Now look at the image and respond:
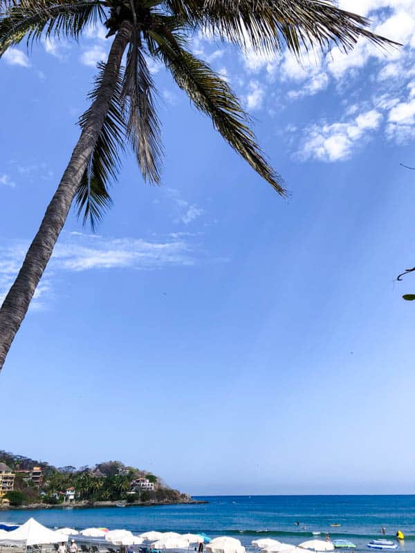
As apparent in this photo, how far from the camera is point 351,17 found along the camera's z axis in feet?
14.6

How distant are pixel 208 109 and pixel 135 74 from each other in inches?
43.4

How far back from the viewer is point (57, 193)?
4.34m

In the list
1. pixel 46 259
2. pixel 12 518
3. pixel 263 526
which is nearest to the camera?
pixel 46 259

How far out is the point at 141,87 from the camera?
19.2 feet

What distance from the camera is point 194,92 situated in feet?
20.8

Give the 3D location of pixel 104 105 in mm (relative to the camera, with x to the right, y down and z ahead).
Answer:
(-1157, -1928, 5137)

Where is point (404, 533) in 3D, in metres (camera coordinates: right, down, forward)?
(19.78, 25.81, 45.69)

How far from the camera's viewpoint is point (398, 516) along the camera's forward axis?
70.6m

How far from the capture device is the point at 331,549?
969 inches

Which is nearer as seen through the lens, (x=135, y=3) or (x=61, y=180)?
(x=61, y=180)

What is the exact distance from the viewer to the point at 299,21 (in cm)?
488

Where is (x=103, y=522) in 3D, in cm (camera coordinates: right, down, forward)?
(-1454, 3435, 6372)

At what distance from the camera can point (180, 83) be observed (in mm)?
6457

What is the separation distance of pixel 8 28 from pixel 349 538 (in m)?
49.2

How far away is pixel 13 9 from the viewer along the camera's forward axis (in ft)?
17.5

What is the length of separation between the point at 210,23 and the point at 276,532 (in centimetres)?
5302

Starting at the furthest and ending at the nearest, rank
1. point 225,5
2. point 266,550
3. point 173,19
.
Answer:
point 266,550, point 173,19, point 225,5

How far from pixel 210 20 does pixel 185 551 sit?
3326 cm

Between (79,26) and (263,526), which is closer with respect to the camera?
(79,26)

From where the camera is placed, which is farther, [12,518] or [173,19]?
[12,518]

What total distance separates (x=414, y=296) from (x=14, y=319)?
119 inches

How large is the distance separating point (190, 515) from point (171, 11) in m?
86.7
